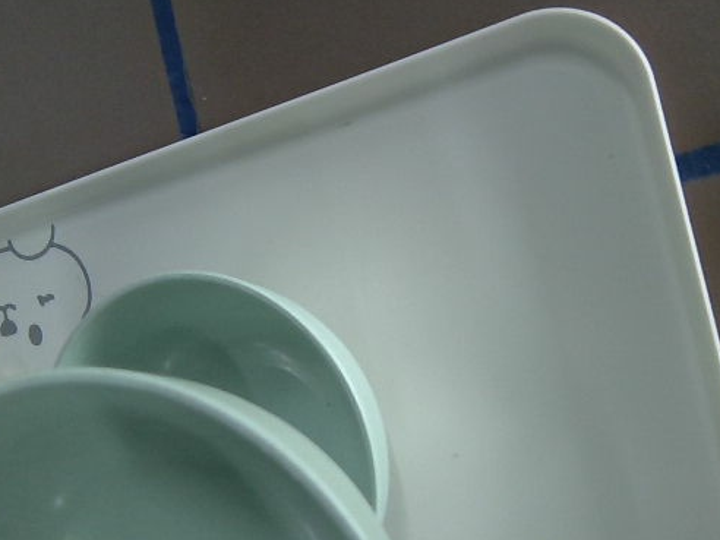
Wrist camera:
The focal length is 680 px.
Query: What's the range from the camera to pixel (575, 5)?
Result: Depth: 23.5 cm.
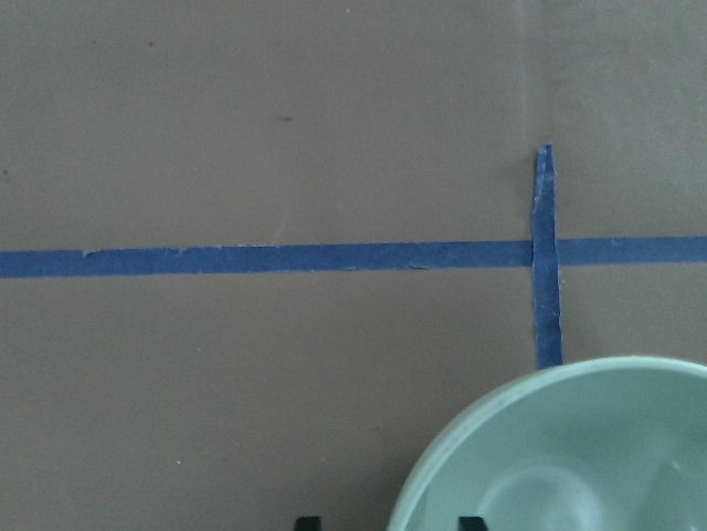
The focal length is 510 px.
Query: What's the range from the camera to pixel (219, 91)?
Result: Depth: 19.0 cm.
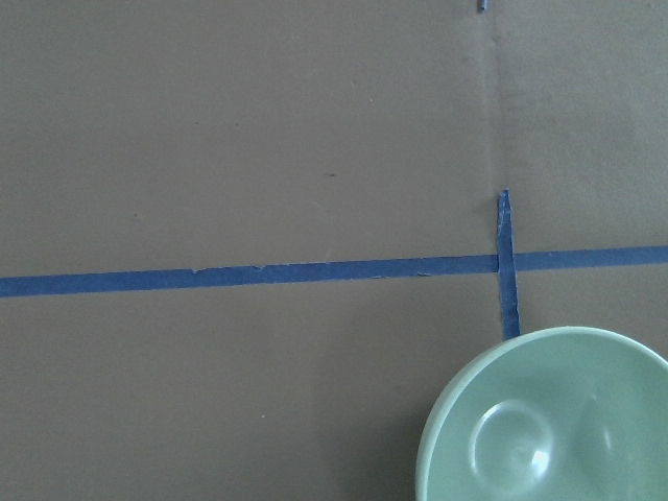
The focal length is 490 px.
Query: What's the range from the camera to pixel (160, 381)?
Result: Depth: 24.4 cm.
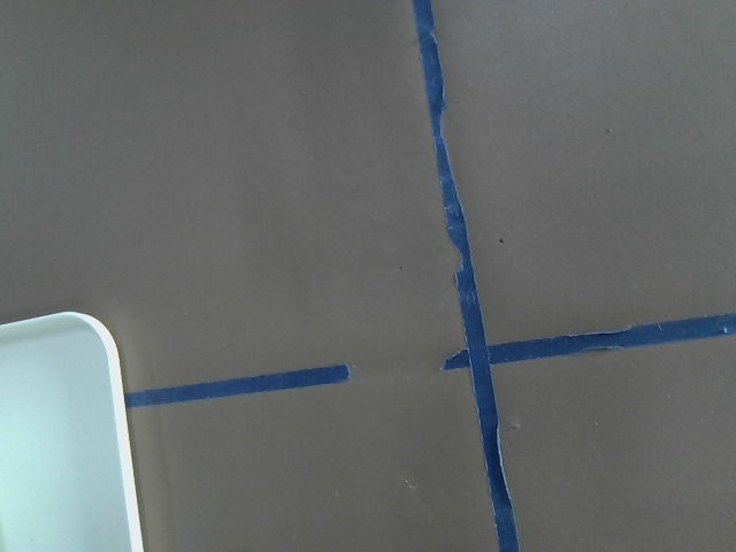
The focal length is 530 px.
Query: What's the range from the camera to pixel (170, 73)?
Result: Depth: 33.8 cm.
